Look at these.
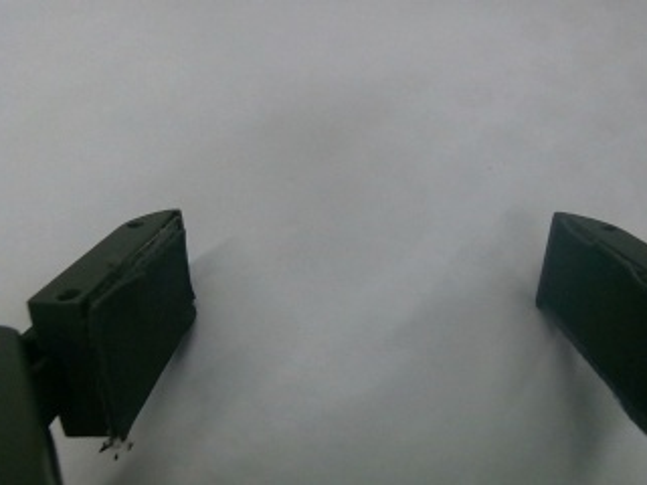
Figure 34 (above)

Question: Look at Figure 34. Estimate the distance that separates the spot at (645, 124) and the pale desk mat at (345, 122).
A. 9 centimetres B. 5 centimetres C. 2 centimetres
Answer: A

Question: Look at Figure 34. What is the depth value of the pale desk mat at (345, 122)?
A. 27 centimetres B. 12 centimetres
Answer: B

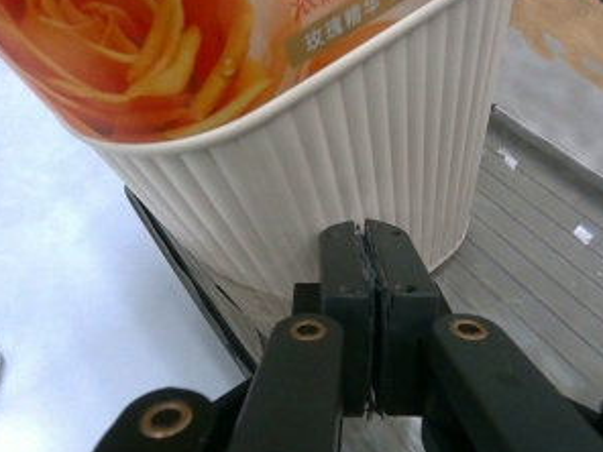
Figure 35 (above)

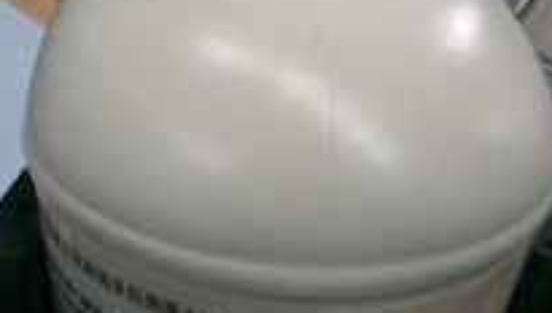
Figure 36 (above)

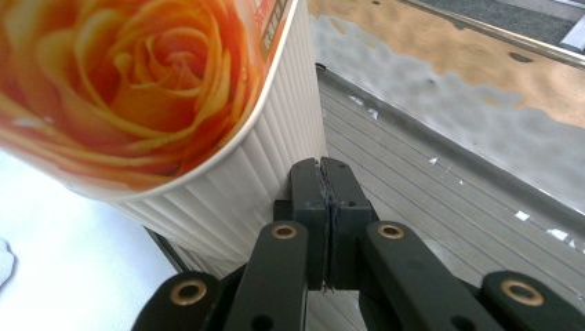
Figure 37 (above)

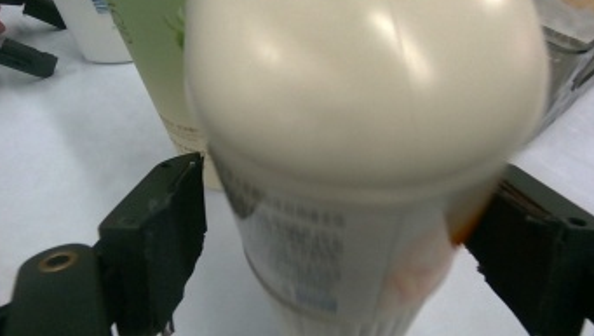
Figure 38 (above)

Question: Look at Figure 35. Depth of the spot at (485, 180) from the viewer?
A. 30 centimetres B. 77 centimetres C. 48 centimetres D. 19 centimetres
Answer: D

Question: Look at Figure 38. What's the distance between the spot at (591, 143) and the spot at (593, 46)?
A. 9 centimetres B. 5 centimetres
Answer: A

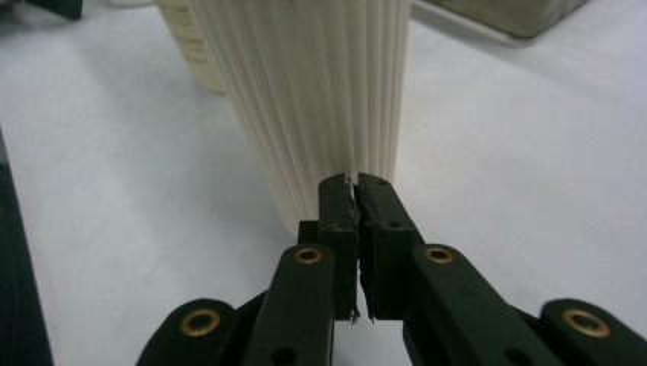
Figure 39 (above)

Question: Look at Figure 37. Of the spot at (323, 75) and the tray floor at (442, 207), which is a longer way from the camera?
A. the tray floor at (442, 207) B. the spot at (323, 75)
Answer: B

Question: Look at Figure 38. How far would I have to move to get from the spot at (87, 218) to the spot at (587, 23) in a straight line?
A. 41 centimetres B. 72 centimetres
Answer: A

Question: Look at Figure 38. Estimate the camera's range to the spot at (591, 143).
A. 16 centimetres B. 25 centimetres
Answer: B

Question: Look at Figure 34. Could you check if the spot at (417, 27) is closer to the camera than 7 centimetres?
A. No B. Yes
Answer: A

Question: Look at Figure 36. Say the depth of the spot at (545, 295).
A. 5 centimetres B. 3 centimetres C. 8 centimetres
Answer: C

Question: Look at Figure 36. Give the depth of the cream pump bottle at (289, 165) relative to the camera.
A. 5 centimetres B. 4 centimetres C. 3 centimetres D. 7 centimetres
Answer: A

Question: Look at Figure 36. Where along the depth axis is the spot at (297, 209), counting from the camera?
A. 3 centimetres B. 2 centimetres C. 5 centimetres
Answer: C

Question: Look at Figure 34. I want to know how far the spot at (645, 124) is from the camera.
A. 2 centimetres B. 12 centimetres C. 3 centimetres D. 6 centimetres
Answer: B

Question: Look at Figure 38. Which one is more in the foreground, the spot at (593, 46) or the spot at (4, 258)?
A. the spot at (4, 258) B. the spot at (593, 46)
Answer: B

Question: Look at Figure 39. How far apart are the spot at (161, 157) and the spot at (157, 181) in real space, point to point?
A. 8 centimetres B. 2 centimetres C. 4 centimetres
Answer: B

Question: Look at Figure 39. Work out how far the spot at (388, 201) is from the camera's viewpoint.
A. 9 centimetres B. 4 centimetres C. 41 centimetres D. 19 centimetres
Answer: A

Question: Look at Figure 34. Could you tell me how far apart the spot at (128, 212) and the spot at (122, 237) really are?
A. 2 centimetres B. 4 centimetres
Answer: B

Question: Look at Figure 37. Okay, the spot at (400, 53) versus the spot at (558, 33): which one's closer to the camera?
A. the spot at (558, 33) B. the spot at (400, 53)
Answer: B

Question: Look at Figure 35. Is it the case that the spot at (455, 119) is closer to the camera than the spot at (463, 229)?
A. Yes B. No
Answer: A

